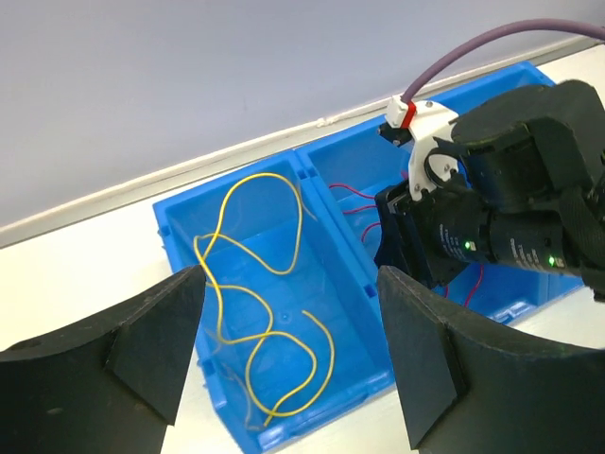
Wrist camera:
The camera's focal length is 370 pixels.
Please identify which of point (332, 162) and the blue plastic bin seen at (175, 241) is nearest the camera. It's the blue plastic bin seen at (175, 241).
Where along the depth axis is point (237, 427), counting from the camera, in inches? Somewhere near 11.0 in.
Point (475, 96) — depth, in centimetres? About 42.6 cm from the camera.
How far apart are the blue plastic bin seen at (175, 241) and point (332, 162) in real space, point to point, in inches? 7.3 in
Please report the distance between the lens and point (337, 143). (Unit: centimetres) It's about 39.0 cm away.
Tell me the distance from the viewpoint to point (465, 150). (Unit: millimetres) Somewhere near 212 mm.
